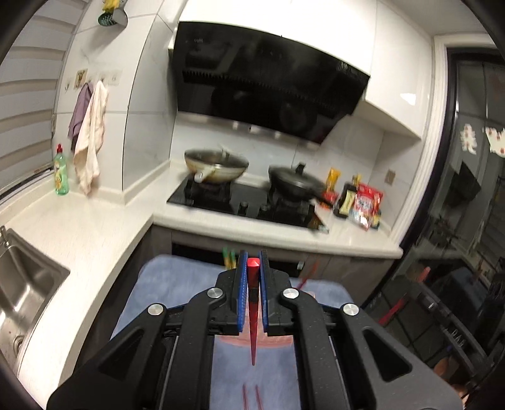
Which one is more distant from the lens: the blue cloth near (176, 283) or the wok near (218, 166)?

the wok

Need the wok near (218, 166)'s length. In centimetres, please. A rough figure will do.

around 29 cm

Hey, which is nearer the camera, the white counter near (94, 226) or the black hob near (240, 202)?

the white counter

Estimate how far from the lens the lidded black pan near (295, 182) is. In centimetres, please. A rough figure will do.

around 87 cm

